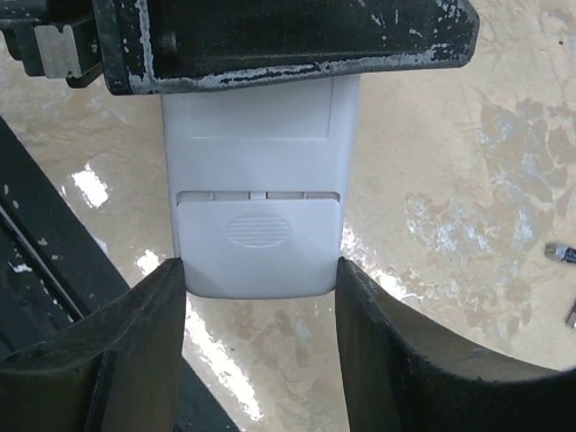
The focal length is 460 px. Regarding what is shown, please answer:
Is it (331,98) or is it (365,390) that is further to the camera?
(331,98)

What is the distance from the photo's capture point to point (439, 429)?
5.9cm

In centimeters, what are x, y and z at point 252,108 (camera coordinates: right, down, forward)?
(-1.0, -3.0, 12.6)

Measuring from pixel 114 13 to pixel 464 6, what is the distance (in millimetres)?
77

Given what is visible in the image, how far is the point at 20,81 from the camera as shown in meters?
0.279

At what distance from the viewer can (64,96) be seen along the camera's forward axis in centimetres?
28.3

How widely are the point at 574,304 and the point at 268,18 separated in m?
0.331

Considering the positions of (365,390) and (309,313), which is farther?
(309,313)

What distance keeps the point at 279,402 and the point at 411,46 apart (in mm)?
262

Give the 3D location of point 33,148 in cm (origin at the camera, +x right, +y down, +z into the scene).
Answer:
(-16.1, -4.3, 28.1)

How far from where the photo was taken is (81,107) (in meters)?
0.284

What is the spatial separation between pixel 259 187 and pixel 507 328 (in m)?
0.267

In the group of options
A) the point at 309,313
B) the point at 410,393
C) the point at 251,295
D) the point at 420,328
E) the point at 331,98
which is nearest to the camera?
the point at 410,393

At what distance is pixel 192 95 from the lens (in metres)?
0.122

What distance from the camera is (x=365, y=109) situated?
30.9 cm

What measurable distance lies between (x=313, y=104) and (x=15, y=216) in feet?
0.796

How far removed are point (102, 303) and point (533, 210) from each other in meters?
0.300

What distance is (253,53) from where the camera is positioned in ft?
0.333

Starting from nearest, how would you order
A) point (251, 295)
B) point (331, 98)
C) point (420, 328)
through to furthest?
point (420, 328) → point (331, 98) → point (251, 295)

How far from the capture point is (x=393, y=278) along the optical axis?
31.6 centimetres

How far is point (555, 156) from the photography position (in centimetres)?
32.9

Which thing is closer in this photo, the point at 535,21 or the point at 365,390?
the point at 365,390

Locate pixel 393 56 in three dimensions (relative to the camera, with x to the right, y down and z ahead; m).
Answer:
(0.025, -0.037, 0.109)
